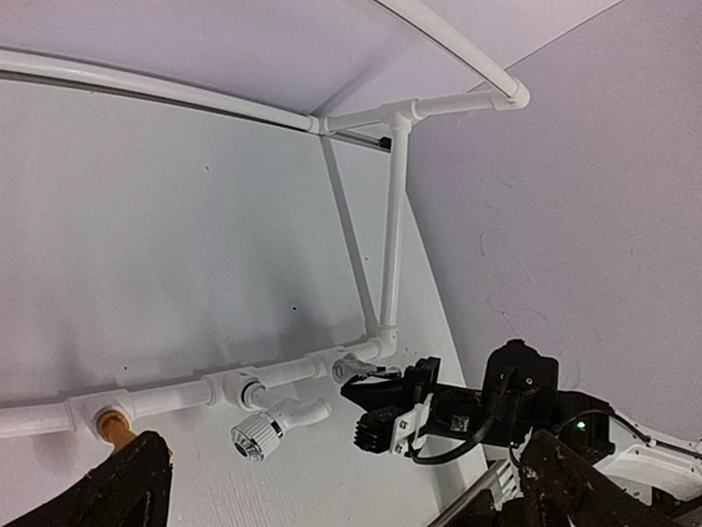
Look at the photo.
Question: Could you check if the white faucet at x=262, y=434 is closer to the camera than 20 centimeters? Answer in JSON.
Answer: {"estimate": false}

Question: which is nearer, the surface at x=138, y=31 or the surface at x=516, y=304
Answer in JSON.
Answer: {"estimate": "surface at x=138, y=31"}

Question: Now determine: the surface at x=501, y=55 or the surface at x=698, y=118, which is farther from the camera? Answer in JSON.
Answer: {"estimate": "surface at x=501, y=55"}

Question: the depth at the surface at x=305, y=71? Give it in centimetres. Answer in JSON.
Answer: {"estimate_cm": 60.7}

Question: closer to camera: the surface at x=225, y=287 or the surface at x=562, y=230? Answer in JSON.
Answer: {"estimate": "surface at x=225, y=287"}

Question: What distance separates the surface at x=698, y=118 from the surface at x=225, y=287? Give it in centimetres. Answer in JSON.
Answer: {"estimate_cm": 79.0}

Question: How distant is the white faucet at x=262, y=434 from the surface at x=562, y=230? Give it in centimetres. Answer in JSON.
Answer: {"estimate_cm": 62.4}

